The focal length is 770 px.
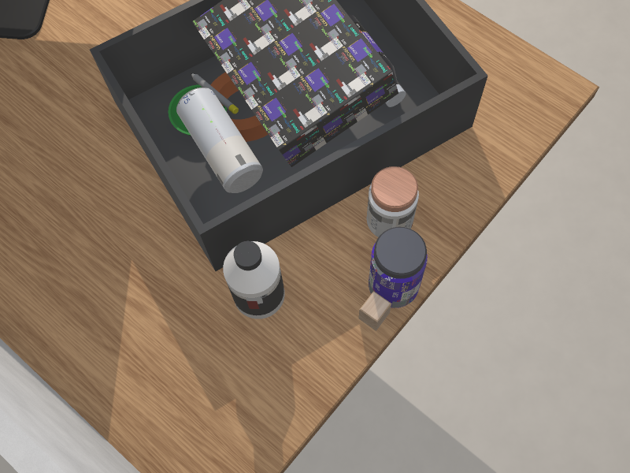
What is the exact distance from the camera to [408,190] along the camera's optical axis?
35.56 inches

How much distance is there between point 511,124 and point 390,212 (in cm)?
25.8

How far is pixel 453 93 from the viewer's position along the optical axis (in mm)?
930

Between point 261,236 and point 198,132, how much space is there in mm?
149

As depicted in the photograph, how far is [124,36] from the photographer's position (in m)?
0.98

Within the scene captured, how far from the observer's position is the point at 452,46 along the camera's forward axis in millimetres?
961

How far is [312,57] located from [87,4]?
0.43 meters

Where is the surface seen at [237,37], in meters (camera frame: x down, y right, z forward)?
(-0.247, -0.097, 0.954)

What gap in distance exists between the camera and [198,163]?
3.397ft

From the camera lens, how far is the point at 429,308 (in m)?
1.76

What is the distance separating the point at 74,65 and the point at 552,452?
1.23 meters

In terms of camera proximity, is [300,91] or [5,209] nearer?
[300,91]

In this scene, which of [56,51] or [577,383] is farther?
[577,383]

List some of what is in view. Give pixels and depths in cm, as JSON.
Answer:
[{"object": "box", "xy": [298, 68], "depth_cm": 92.1}, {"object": "jar", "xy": [391, 199], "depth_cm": 89.9}, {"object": "can", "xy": [219, 140], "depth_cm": 92.3}, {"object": "bottle", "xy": [254, 279], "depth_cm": 85.3}]

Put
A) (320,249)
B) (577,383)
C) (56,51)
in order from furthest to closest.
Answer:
(577,383) > (56,51) > (320,249)

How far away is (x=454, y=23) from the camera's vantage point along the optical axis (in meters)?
1.12

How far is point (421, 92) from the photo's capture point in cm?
106.9

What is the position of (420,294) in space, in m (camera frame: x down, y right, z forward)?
(0.072, 0.132, 0.957)
